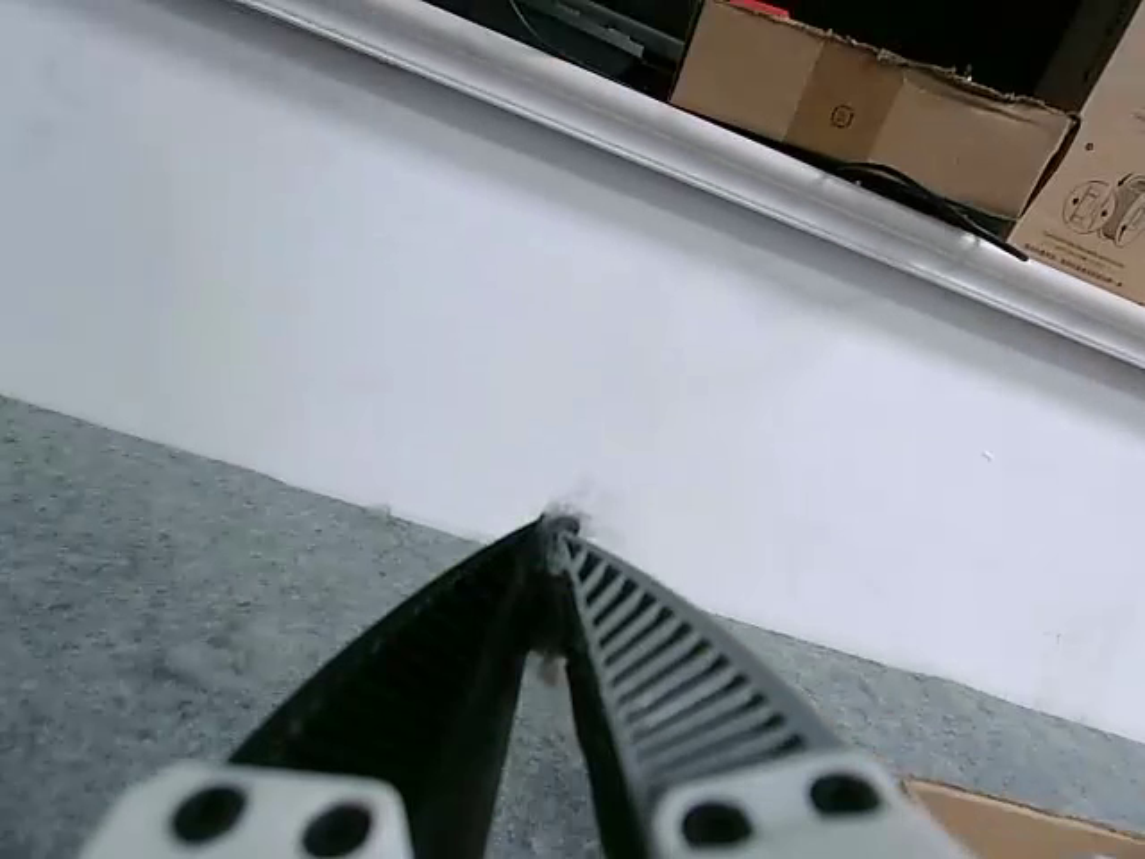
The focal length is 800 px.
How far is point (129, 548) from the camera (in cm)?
37.3
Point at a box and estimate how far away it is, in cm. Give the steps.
Location: (780, 79)
Edges: (690, 45), (1048, 169)
Apparent size = sqrt((1048 - 690)**2 + (169 - 45)**2) = 379 px
Physical size ~ 18.1 cm
Distance from the camera = focal length * physical size / apparent size = 800 * 18.1 / 379 = 38.2 cm
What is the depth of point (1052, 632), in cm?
55.8
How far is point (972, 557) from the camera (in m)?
0.533
